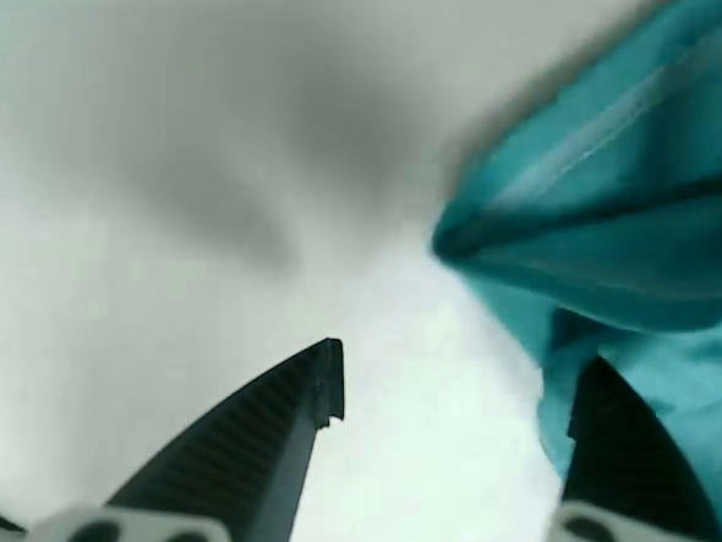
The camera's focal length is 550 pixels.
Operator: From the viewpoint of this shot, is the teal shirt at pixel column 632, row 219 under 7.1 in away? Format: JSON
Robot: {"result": true}
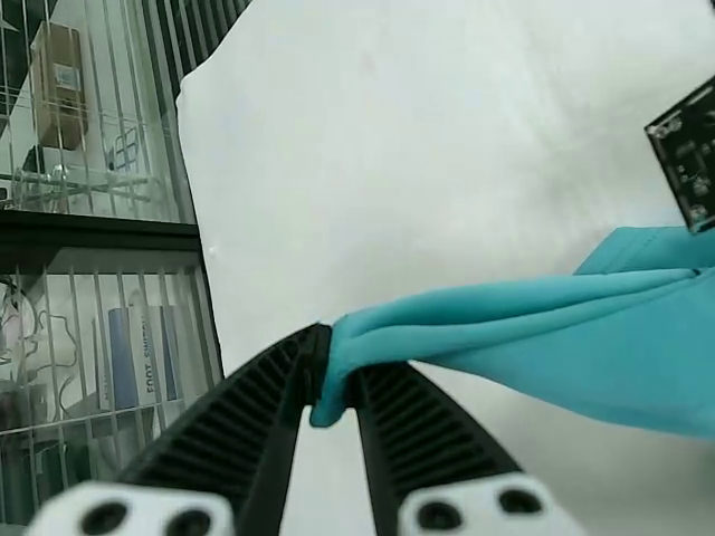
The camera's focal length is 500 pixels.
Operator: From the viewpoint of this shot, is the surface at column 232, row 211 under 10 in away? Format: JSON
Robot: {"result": false}
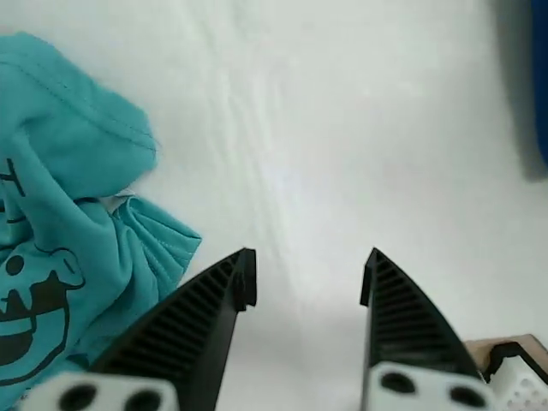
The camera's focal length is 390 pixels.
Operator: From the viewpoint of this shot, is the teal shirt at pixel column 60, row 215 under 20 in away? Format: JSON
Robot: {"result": true}
